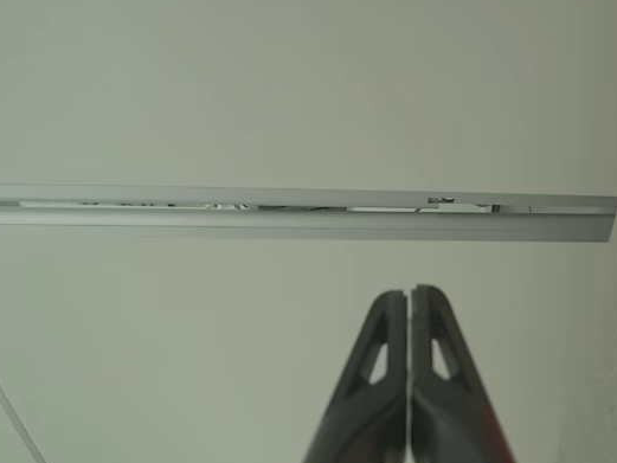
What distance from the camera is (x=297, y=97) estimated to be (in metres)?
0.726

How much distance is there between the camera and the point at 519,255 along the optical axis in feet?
2.592

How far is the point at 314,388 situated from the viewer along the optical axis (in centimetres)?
100.8

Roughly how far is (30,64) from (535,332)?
2.532ft

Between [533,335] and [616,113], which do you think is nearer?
[616,113]

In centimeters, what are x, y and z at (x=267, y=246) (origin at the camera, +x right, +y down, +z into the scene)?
(-5.9, 2.1, 85.8)

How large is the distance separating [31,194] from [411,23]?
0.573 meters

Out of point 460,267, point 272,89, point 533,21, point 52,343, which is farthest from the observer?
point 52,343

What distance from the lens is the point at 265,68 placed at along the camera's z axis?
711 millimetres

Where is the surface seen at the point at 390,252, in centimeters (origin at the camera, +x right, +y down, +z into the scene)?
(11.5, 2.9, 82.6)

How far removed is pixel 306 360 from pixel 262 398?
0.438ft

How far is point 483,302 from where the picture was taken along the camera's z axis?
2.774ft

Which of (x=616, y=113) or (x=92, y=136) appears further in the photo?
(x=92, y=136)

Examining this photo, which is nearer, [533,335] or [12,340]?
[533,335]

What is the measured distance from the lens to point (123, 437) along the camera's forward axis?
1.172 m

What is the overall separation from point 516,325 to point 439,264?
0.545ft

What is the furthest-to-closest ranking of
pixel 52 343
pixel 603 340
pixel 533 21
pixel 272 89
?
pixel 52 343 → pixel 272 89 → pixel 533 21 → pixel 603 340

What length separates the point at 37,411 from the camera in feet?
3.816

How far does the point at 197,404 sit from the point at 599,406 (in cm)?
79.9

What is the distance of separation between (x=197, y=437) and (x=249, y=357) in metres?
0.260

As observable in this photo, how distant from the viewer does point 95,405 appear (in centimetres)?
112.6

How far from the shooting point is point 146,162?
815 millimetres

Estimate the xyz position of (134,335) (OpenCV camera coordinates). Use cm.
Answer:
(-28.2, 17.0, 100.5)
